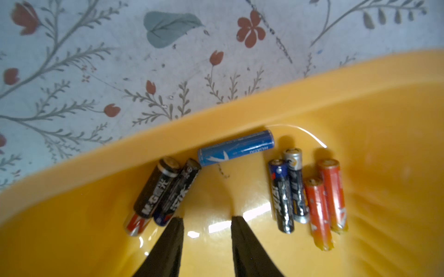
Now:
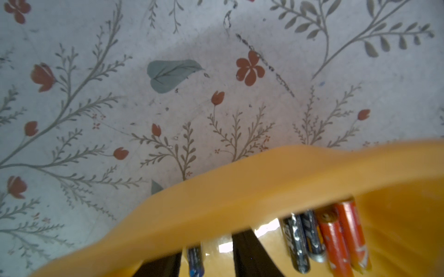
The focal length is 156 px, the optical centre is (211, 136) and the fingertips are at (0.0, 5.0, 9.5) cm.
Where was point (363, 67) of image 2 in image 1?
[359, 39]
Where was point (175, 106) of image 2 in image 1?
[172, 63]
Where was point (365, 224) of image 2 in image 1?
[347, 190]
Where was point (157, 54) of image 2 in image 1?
[155, 4]
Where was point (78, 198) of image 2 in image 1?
[64, 156]
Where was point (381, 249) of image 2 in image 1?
[358, 213]
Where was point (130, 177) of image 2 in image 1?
[121, 136]
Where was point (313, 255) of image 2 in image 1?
[297, 217]
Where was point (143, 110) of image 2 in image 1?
[137, 65]
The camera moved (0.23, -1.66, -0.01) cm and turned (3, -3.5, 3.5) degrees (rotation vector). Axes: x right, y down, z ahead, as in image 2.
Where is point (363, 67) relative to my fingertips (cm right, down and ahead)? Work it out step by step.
Match in image 1: (359, 39)
Lens distortion: small
With the camera's turn undone = (359, 39) rotated by (-3, 3.5, -3.5) degrees = (366, 35)
Shift in y = 35 - 67 = -32 px
Pixels from centre = 35 - 136 = -101 px
Depth = (focal length * move down - pixels from centre * move ahead) / shift = (156 * (-1.66) - (-101) * (-0.01)) / (-32) = (-258.96 - 1.01) / (-32) = -259.97 / (-32) = 8.1 cm
Right of the camera ~ 8.0 cm
Down from the camera ~ -3.4 cm
From the fingertips = (right, down, depth) - fingertips = (8.0, -3.4, 8.1) - (0.0, 5.0, 9.5) = (8.0, -8.4, -1.4) cm
Between the fingers? no
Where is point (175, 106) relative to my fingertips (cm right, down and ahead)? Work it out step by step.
Match in image 1: (172, 63)
Lens distortion: small
With the camera's turn undone = (172, 63) rotated by (-3, 3.5, -3.5) degrees = (179, 76)
Shift in y = 76 - 106 = -30 px
Pixels from centre = 76 - 136 = -60 px
Depth = (focal length * move down - pixels from centre * move ahead) / shift = (156 * (-1.66) - (-60) * (-0.01)) / (-30) = (-258.96 - 0.6) / (-30) = -259.56 / (-30) = 8.7 cm
Right of the camera = (x - centre x) * depth / focal length = (175 - 211) * 8.7 / 156 = -2.0 cm
Down from the camera = (y - centre y) * depth / focal length = (106 - 136) * 8.7 / 156 = -1.7 cm
From the fingertips = (right, down, depth) - fingertips = (-2.0, -1.7, 8.7) - (0.0, 5.0, 9.5) = (-2.0, -6.7, -0.8) cm
Between the fingers? no
